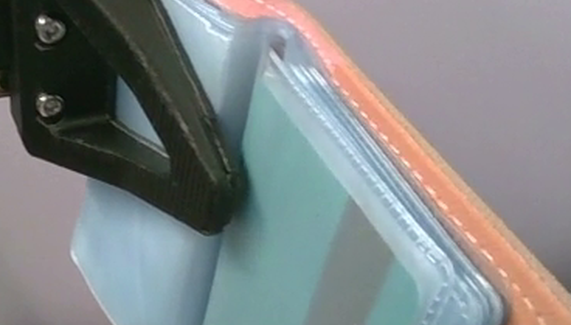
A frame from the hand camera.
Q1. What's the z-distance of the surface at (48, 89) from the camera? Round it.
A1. 16 cm, roughly.

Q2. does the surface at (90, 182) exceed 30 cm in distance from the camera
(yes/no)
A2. No

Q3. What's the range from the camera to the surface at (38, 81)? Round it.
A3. Its depth is about 16 cm.

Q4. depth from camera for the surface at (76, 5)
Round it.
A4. The depth is 14 cm.

